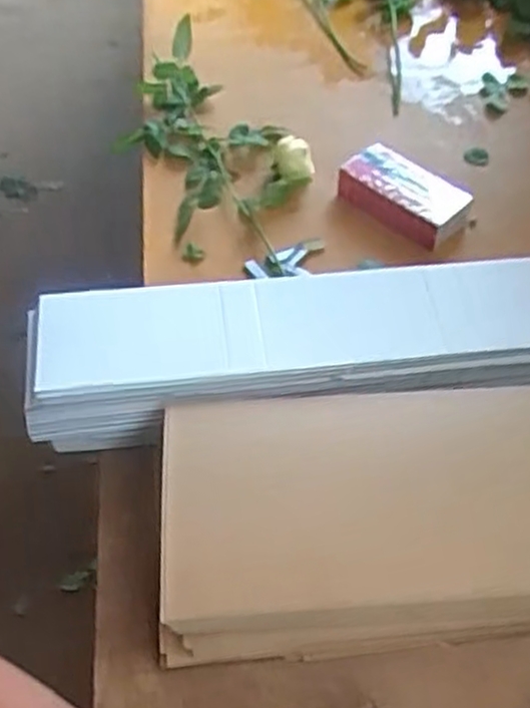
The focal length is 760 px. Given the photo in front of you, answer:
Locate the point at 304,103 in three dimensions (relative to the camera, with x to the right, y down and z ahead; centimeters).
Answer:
(6.0, -32.8, 112.7)

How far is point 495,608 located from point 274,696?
0.20 meters

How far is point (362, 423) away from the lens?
2.260ft

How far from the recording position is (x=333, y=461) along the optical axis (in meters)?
0.68

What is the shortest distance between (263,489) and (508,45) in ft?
2.86

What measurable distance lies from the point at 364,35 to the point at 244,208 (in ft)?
1.53

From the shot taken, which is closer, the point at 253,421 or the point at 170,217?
the point at 253,421

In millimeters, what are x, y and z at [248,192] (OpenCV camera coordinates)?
(-15, -189, 1004)

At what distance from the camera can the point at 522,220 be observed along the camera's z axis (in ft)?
3.18

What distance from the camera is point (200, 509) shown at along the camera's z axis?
26.30 inches

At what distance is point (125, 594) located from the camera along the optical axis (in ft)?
2.15

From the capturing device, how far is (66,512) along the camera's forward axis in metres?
1.52

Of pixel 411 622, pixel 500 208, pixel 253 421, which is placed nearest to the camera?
pixel 411 622

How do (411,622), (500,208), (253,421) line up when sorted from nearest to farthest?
(411,622)
(253,421)
(500,208)

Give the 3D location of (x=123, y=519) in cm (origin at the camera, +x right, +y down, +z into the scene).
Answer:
(-13.0, 15.7, 70.3)

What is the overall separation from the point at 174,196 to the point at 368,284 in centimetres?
31.8

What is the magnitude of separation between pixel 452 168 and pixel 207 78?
371 millimetres

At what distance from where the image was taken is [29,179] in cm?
218.8

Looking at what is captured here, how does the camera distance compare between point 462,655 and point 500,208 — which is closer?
point 462,655

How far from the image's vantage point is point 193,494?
67.7cm

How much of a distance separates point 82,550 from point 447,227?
0.94 meters

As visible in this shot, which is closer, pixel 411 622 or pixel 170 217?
pixel 411 622

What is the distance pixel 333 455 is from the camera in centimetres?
67.8
